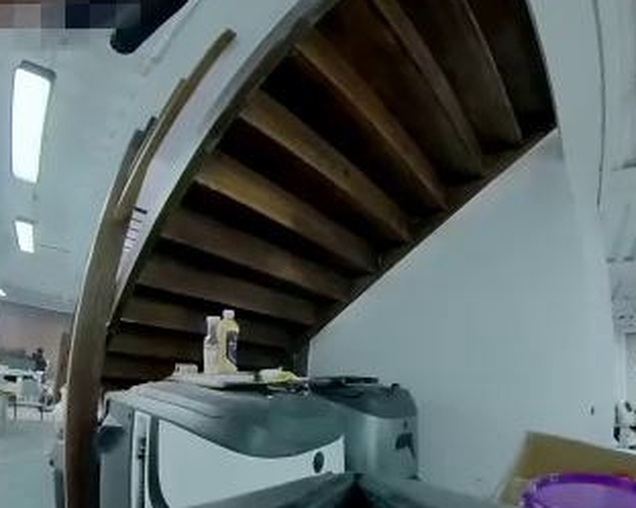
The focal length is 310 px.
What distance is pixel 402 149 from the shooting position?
135.7 centimetres

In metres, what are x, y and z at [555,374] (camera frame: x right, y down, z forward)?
(1.098, 0.514, 1.093)

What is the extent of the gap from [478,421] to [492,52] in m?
1.775

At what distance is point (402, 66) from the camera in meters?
1.106

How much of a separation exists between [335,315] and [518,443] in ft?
4.402

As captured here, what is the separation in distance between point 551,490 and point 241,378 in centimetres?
73.3

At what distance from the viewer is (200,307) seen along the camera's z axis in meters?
1.771

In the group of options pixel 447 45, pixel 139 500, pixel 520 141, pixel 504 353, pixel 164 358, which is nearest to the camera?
pixel 139 500

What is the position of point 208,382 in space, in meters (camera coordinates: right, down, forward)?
(-0.308, 0.338, 0.783)

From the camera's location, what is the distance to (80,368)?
4.098ft

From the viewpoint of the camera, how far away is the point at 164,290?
145.9cm

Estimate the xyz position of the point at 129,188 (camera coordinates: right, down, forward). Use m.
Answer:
(-0.942, -0.354, 1.494)

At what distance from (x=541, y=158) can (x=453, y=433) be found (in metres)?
1.616

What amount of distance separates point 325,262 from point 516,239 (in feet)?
3.543

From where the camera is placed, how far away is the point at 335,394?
1188 millimetres

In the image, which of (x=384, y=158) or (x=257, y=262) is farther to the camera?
(x=257, y=262)

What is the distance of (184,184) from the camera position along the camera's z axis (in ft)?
3.656

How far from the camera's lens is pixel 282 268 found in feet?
5.424

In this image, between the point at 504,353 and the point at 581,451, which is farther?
the point at 504,353

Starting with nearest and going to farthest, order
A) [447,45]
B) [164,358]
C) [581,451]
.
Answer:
1. [581,451]
2. [447,45]
3. [164,358]

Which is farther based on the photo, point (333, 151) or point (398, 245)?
point (398, 245)

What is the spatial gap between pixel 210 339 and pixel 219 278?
75.8 centimetres

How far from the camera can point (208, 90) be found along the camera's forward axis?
1.444m
